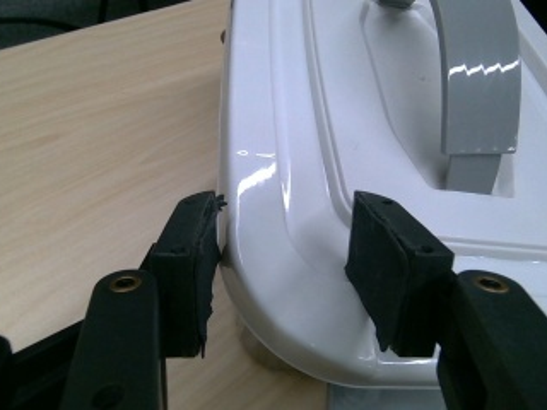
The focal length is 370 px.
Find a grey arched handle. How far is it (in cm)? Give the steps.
Position in the image: (474, 21)
Endpoints: (443, 97), (518, 92)
Size in pixels = sqrt((518 - 443)^2 + (97 - 92)^2) = 75 px
Real size: about 3.3 cm
Distance = focal length * real size / size in pixels = 370 * 3.3 / 75 = 16.3 cm
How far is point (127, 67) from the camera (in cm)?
33.1
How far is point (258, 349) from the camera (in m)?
0.215
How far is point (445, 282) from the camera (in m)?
0.073
